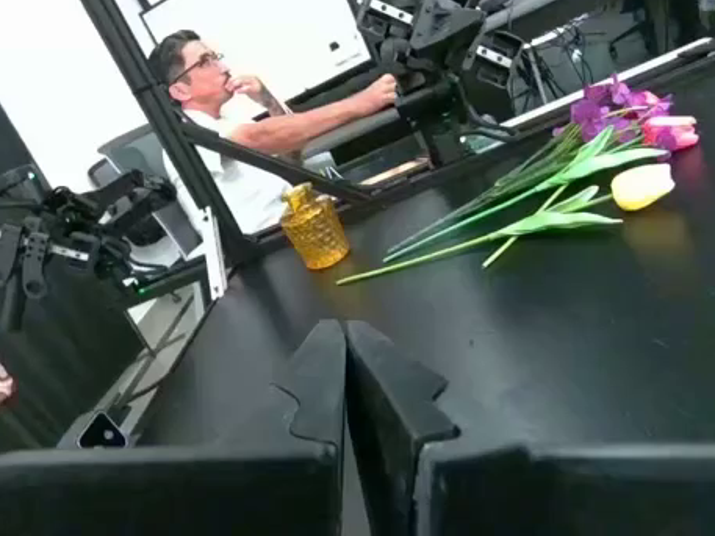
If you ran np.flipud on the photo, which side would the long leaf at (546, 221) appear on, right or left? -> right
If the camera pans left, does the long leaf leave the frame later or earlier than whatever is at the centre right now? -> earlier
